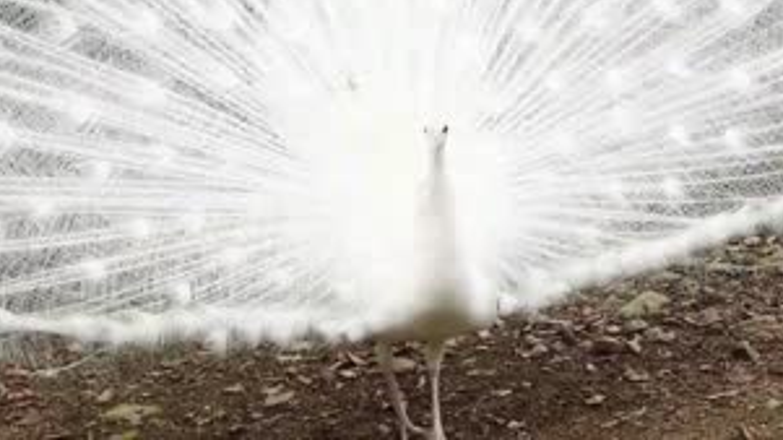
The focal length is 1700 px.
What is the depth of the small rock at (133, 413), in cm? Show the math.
Edge pixels: (100, 413), (156, 413)
Physical size ≈ 14.3 cm
Size in the image = 156 - 100 = 56 px
Distance from the camera = focal length × physical size / size in the image = 1700 × 14.3 / 56 = 434.1 cm
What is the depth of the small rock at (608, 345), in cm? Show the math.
Edge pixels: (588, 347), (628, 347)
Physical size ≈ 10.5 cm
Size in the image = 628 - 588 = 40 px
Distance from the camera = focal length × physical size / size in the image = 1700 × 10.5 / 40 = 446.2 cm
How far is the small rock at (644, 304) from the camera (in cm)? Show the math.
Edge pixels: (619, 309), (669, 298)
Physical size ≈ 14.2 cm
Size in the image = √((669 - 619)² + (309 - 298)²) = 51 px
Distance from the camera = focal length × physical size / size in the image = 1700 × 14.2 / 51 = 473.3 cm
